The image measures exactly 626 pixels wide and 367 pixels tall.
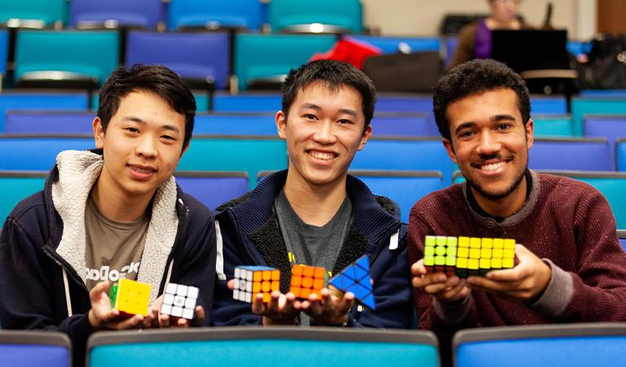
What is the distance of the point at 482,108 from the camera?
1.64 m

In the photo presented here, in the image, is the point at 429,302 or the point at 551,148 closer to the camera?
the point at 429,302

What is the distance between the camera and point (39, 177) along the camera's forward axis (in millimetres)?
2041

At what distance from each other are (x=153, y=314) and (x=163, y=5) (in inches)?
176

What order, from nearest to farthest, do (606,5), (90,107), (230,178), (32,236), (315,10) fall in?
1. (32,236)
2. (230,178)
3. (90,107)
4. (315,10)
5. (606,5)

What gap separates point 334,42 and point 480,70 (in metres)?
2.89

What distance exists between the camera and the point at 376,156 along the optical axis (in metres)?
2.46

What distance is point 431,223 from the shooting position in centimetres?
164

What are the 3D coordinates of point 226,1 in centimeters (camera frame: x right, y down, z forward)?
(-56, -117, 520)

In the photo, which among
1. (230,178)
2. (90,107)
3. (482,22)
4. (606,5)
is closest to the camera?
(230,178)

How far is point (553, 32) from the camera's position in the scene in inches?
147

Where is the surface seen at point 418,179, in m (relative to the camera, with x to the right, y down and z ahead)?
(0.28, -0.01, 2.14)

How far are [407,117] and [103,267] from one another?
168 cm

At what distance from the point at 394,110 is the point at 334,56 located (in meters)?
0.45

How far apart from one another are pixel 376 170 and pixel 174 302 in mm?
1065

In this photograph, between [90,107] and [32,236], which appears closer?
[32,236]

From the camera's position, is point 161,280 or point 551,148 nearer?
point 161,280

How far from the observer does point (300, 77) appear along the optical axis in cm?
187

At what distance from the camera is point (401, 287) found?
67.0 inches

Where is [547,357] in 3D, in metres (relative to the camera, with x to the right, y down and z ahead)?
(0.32, 0.23, 1.09)

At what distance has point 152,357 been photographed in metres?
1.05

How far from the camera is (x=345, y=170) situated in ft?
5.88

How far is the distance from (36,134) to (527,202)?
4.85ft
